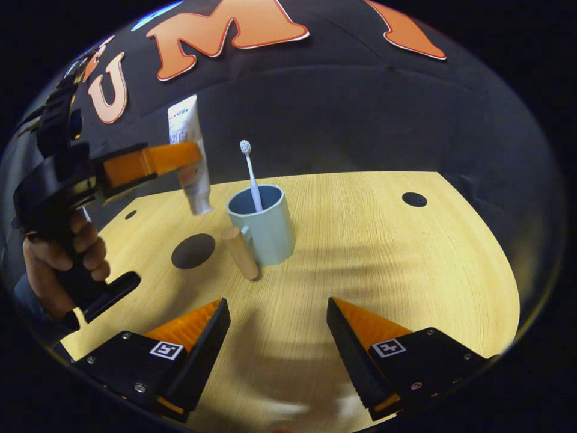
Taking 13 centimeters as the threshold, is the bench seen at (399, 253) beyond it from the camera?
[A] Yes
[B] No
[A] Yes

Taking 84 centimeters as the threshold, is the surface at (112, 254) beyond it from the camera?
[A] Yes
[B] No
[B] No

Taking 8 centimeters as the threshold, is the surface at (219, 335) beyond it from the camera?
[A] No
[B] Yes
[B] Yes

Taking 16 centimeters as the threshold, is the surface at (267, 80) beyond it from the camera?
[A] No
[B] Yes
[B] Yes

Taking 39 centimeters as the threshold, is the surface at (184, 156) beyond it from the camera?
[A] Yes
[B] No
[B] No

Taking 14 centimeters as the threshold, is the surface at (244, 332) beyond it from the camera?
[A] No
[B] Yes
[B] Yes

